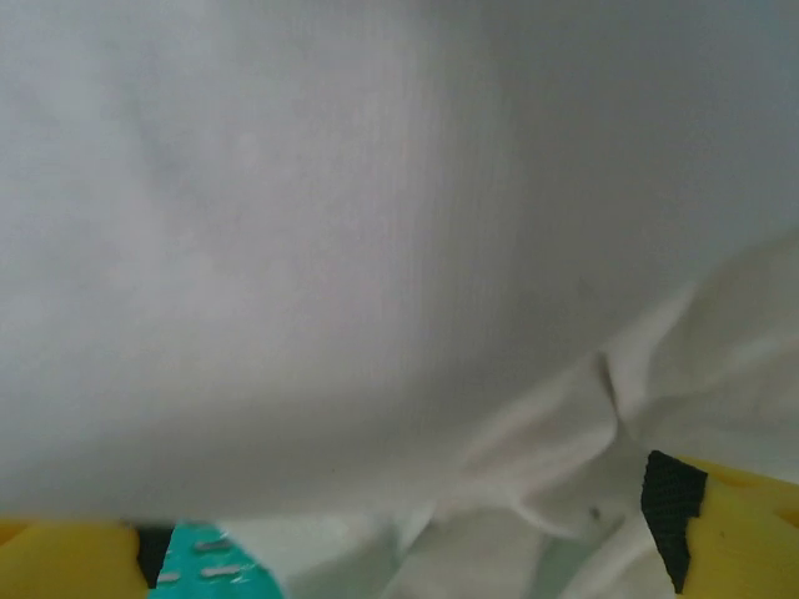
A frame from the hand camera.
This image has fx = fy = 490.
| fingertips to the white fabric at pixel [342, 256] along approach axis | 2.9 cm. |
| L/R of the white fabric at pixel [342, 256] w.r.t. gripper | Left. |
